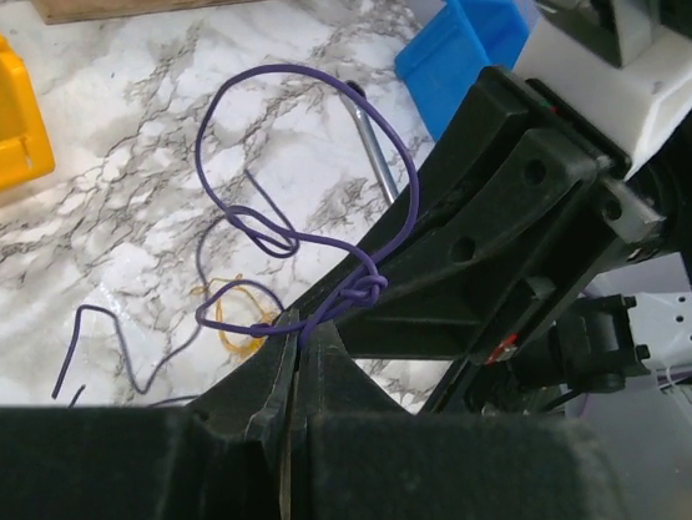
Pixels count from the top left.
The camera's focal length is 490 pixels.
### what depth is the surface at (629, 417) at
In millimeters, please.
674 mm.

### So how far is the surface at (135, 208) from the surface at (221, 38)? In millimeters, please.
214 mm.

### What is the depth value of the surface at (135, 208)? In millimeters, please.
366 mm.

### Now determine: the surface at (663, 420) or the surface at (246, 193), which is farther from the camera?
The surface at (663, 420).

